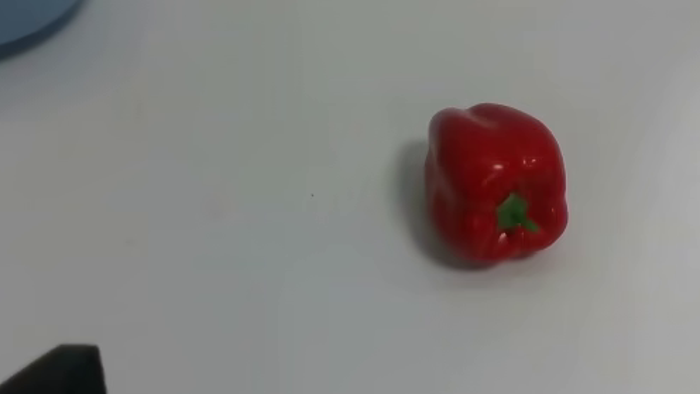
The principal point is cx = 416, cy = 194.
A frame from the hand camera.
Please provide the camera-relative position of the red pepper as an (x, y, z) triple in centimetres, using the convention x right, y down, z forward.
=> 4.0, -0.6, 42.0
